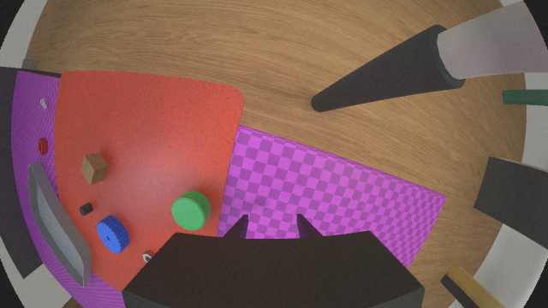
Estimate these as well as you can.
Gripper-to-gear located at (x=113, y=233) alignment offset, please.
left 21.0 centimeters, down 5.7 centimeters

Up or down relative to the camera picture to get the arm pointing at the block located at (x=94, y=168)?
up

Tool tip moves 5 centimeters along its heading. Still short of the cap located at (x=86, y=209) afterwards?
no

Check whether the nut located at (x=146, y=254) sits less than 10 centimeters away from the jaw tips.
no

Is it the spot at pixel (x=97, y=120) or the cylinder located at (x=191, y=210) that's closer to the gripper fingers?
the cylinder located at (x=191, y=210)

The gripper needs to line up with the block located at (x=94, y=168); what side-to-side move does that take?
left 21.1 centimeters

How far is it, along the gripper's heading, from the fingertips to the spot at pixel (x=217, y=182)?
about 3.6 centimeters

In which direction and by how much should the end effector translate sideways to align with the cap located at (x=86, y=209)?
left 28.3 centimeters

